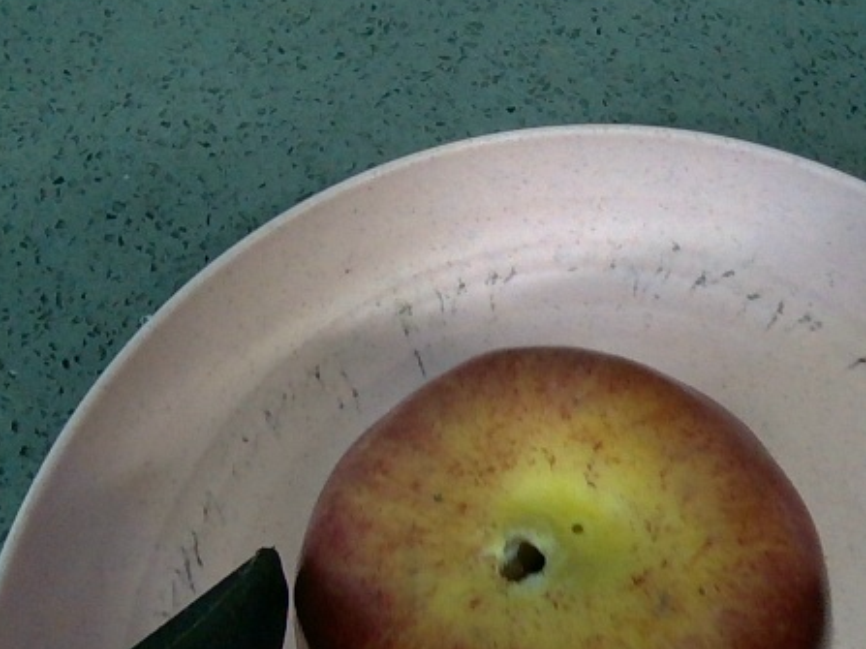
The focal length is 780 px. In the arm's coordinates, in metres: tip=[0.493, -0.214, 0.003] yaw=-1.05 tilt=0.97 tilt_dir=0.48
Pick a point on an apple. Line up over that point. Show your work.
Apple: pixel (560, 595)
Spot straight below the gripper: (587, 583)
Offset right in the picture ≈ -0.006 m
Offset up in the picture ≈ -0.006 m
Picture right, in the arm's axes = (cos(yaw), sin(yaw)) = (cos(-1.05), sin(-1.05)) = (0.498, -0.867)
Picture up, in the arm's axes = (-sin(yaw), cos(yaw)) = (0.867, 0.498)
Move = offset right * picture right + offset up * picture up = -0.006 * (0.498, -0.867) + (-0.006) * (0.867, 0.498) = (-0.008, 0.002) m
New position = tip + move = (0.493, -0.214) + (-0.008, 0.002) = (0.485, -0.212) m
Length of the move = sqrt((-0.008)^2 + 0.002^2) = 0.008 m
Lined up before the move (within 0.02 m)? 0.008 < 0.02, so yes
